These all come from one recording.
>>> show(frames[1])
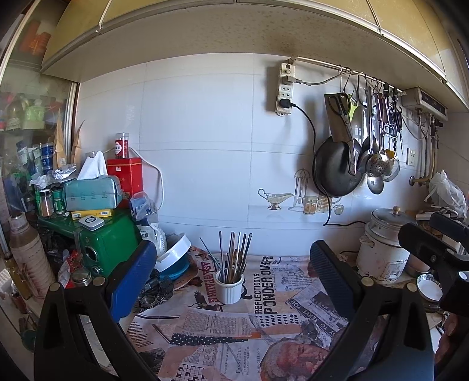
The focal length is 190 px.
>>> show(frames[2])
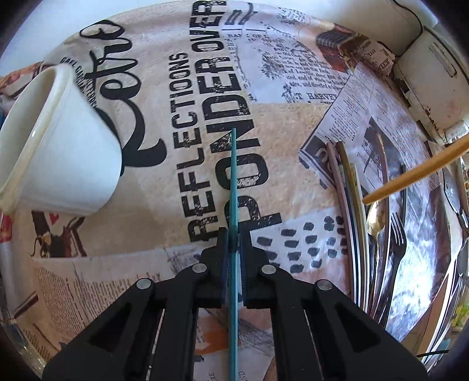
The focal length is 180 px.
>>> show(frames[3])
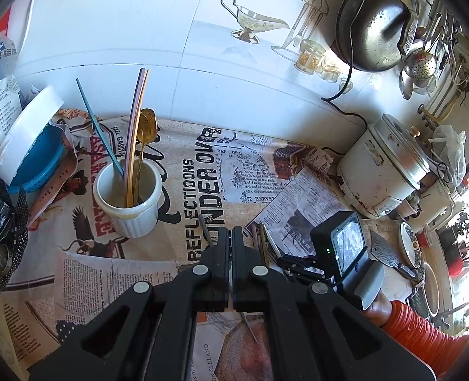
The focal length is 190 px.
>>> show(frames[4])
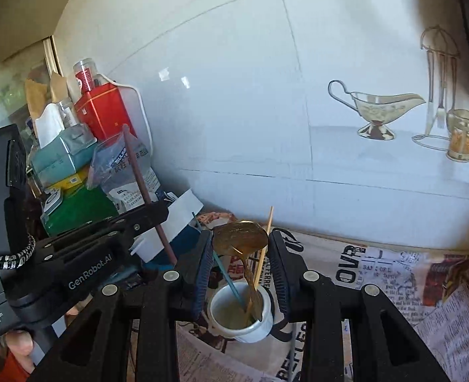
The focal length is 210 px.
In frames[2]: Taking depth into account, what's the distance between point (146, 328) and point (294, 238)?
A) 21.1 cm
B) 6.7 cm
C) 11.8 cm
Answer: C) 11.8 cm
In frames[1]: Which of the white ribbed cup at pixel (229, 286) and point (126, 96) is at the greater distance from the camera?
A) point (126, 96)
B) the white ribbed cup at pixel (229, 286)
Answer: A) point (126, 96)
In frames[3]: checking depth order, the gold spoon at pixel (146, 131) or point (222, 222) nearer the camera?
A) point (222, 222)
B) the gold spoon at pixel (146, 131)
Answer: B) the gold spoon at pixel (146, 131)
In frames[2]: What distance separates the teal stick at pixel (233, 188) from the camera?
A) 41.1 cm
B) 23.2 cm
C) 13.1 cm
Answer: C) 13.1 cm
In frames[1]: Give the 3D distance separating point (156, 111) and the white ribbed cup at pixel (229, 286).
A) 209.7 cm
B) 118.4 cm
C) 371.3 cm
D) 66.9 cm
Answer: D) 66.9 cm
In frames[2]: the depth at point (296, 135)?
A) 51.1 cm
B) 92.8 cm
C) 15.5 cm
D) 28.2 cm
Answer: C) 15.5 cm
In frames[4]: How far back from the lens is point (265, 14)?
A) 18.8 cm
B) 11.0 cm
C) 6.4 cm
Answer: A) 18.8 cm
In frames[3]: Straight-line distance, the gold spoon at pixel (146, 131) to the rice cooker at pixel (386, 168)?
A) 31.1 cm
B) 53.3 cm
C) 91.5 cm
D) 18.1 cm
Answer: B) 53.3 cm
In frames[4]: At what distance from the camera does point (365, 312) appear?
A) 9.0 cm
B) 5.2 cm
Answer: B) 5.2 cm
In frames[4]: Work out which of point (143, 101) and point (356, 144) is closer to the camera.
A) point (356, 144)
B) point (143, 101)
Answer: A) point (356, 144)
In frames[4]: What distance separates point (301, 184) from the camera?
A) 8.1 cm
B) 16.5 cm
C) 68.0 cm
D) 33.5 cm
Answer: D) 33.5 cm
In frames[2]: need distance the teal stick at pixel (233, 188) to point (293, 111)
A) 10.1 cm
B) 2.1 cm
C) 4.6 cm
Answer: A) 10.1 cm
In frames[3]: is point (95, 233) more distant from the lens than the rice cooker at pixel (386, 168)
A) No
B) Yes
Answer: A) No
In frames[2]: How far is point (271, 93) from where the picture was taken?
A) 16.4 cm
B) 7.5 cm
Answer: A) 16.4 cm
